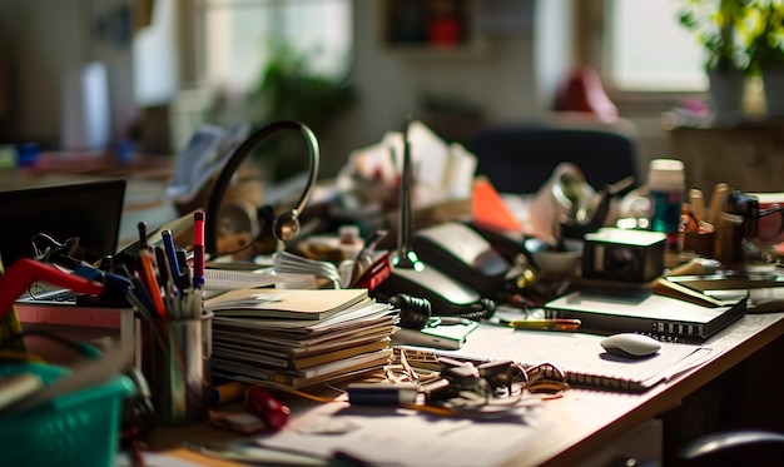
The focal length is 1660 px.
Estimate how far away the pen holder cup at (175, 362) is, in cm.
189.4
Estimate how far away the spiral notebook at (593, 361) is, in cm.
211.6
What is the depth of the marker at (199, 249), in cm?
202.0
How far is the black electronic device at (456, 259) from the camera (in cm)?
242.9
